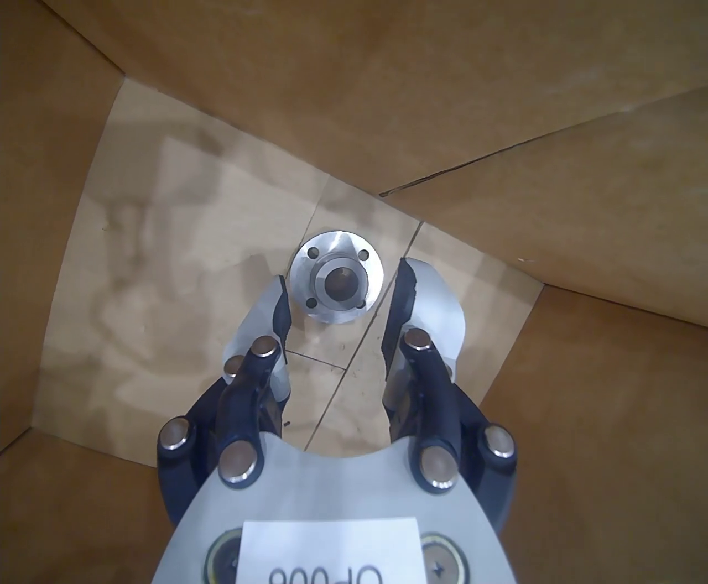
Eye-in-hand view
Say how much deeper the round metal flange at pixel (338, 284) sits than the spot at (238, 453).
Answer:
10 cm
Say how much deeper the spot at (499, 228) sits than the spot at (260, 337).
Answer:
3 cm
Say how much deeper the spot at (488, 323) sits than the box floor at pixel (166, 248).
Answer:
4 cm
i need the depth for the spot at (517, 259)
Answer:
15 cm
Who's farther from the camera here, the spot at (109, 165) or the spot at (537, 460)?
Answer:
the spot at (537, 460)
Compute the norm of the vector from the round metal flange at pixel (338, 284) to the spot at (488, 323).
Answer:
12 cm
From the spot at (238, 453), how far is the box floor at pixel (166, 248)?
Answer:
13 cm
